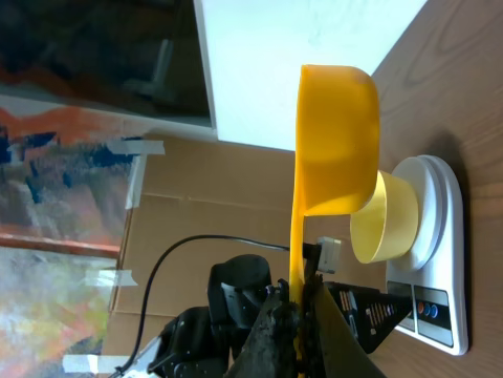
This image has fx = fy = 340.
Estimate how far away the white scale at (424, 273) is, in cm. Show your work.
Actual size ≈ 21.3 cm
Edge pixels: (420, 155), (428, 343)
Size in pixels = √((428 - 420)² + (343 - 155)²) = 188 px
Depth = focal length · actual size / size in pixels = 340 · 21.3 / 188 = 38.5 cm
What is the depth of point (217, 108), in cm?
99.0
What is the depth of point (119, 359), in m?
1.049
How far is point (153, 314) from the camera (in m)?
1.081
